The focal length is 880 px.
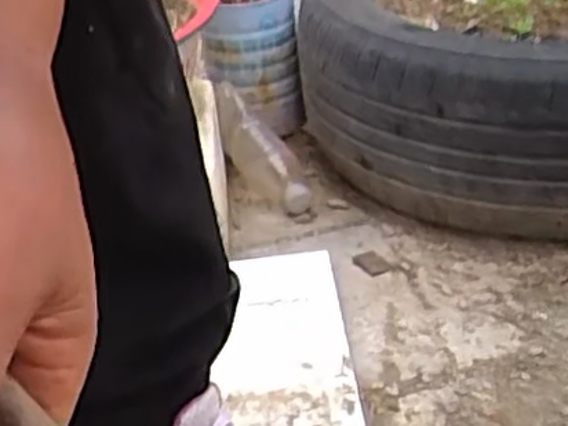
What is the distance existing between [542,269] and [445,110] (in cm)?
18.3

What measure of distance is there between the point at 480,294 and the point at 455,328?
2.36 inches

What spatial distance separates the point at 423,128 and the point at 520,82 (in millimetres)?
105

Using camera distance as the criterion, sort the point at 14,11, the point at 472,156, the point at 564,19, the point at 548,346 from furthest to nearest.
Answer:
the point at 564,19 → the point at 472,156 → the point at 548,346 → the point at 14,11

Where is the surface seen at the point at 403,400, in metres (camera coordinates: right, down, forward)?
(0.102, 0.159, 0.738)

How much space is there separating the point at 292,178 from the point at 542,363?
365mm

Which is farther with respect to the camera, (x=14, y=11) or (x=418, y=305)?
(x=418, y=305)

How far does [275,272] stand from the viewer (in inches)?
34.77

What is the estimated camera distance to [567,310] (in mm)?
797

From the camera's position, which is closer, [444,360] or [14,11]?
[14,11]

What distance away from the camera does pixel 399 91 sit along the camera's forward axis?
85.4 cm

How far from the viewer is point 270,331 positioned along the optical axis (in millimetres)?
817

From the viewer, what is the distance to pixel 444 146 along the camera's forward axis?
2.747 feet

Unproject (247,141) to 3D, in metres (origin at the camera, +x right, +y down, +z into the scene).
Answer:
(-0.043, -0.086, 1.057)

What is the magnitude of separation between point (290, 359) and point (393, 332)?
0.103 metres

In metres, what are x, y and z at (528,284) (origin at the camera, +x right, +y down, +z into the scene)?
(0.236, 0.069, 0.834)

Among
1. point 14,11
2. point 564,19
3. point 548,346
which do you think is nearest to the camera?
point 14,11

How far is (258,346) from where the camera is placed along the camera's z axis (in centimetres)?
80.5

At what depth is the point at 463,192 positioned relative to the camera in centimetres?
86.6

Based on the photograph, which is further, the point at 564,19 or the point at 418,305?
the point at 564,19

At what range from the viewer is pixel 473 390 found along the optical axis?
2.412ft

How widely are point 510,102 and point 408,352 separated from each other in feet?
0.828

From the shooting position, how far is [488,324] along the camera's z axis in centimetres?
79.2
